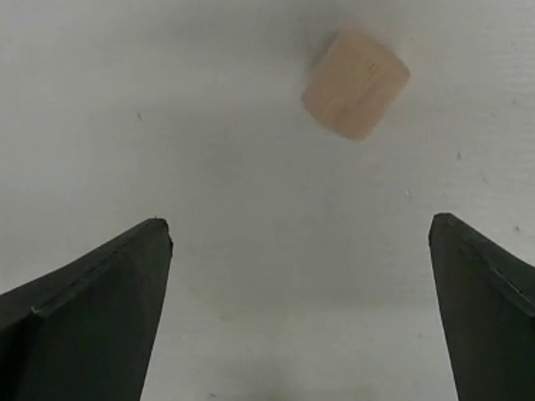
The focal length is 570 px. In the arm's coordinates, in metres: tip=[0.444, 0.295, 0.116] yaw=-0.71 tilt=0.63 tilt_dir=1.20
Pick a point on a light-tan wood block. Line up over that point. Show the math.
Light-tan wood block: pixel (360, 77)
Spot straight below the gripper: (357, 144)
Offset right in the picture ~ 0.005 m
Offset up in the picture ~ 0.031 m
Picture right, in the arm's axes = (cos(yaw), sin(yaw)) = (cos(-0.71), sin(-0.71)) = (0.758, -0.652)
Picture up, in the arm's axes = (-sin(yaw), cos(yaw)) = (0.652, 0.758)
Move = offset right * picture right + offset up * picture up = 0.005 * (0.758, -0.652) + 0.031 * (0.652, 0.758) = (0.024, 0.020) m
New position = tip + move = (0.444, 0.295) + (0.024, 0.020) = (0.468, 0.315) m
Distance to move = sqrt(0.024**2 + 0.020**2) = 0.031 m
Already lined up (within 0.02 m)? 0.031 >= 0.02, so no
